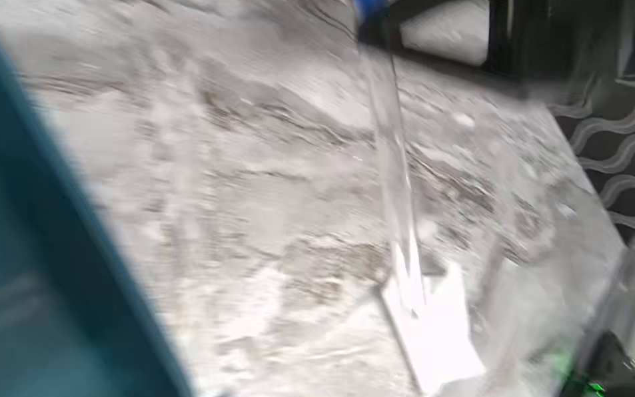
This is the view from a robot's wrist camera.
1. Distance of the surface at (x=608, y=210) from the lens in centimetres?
Maybe 65.0 centimeters.
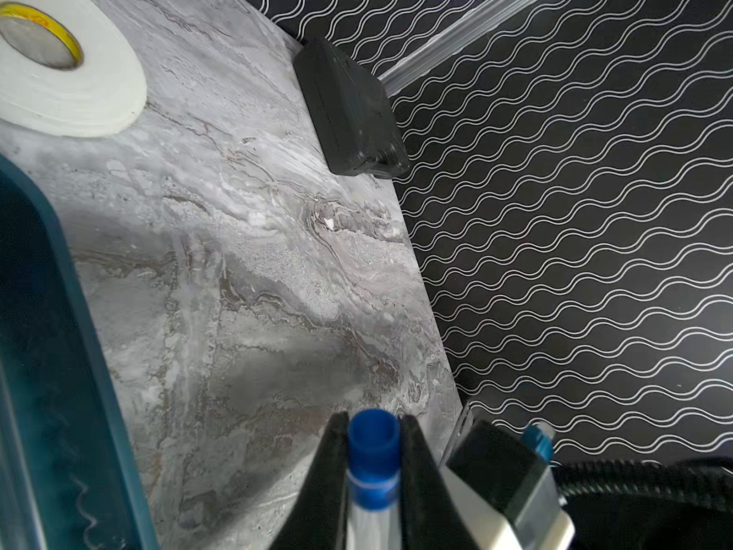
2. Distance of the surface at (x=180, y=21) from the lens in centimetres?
Maybe 31.2 centimeters.
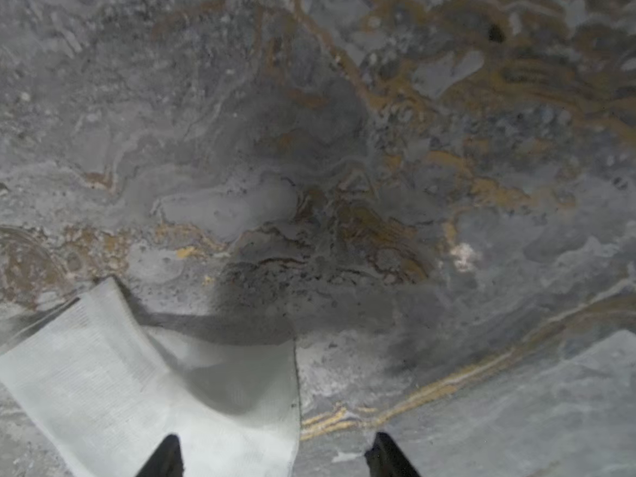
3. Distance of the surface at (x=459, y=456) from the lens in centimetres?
Maybe 12.4 centimeters.
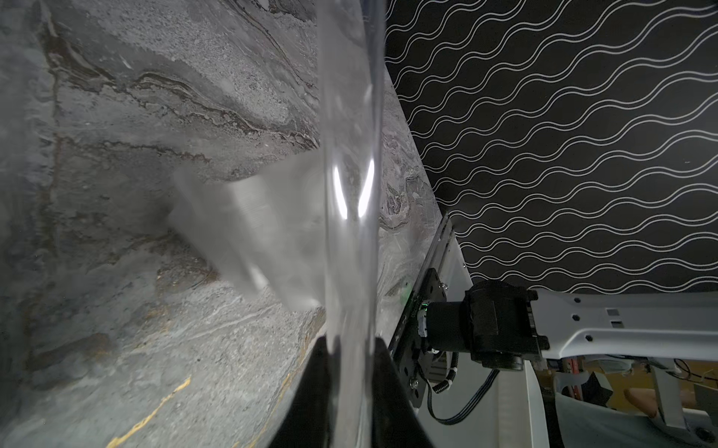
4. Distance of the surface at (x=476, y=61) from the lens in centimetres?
Maybe 47.7 centimeters.
